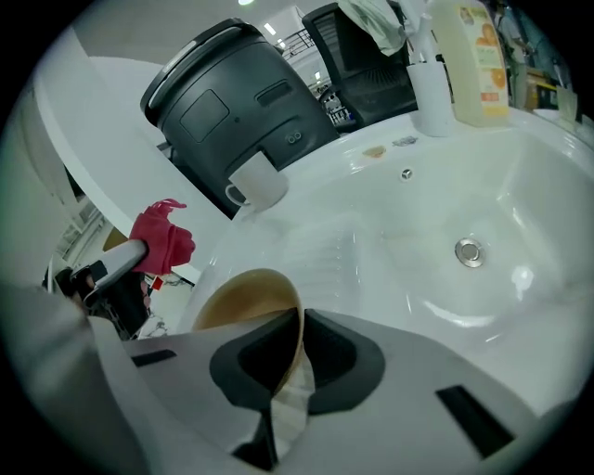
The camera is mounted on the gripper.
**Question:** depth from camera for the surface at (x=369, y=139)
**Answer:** Roughly 216mm.

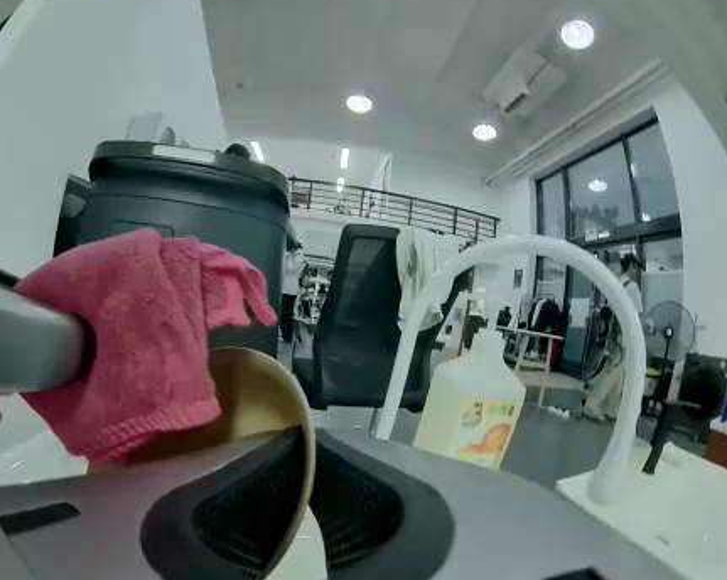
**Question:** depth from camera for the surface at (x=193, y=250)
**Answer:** Roughly 85mm.

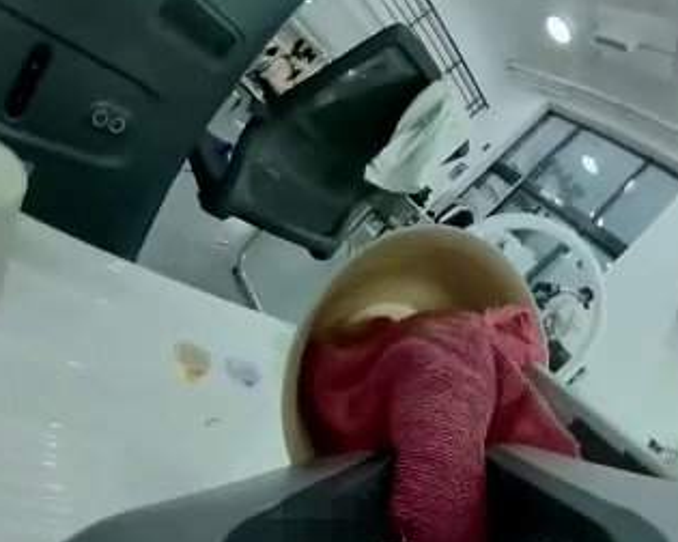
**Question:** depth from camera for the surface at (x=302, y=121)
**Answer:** Roughly 798mm.

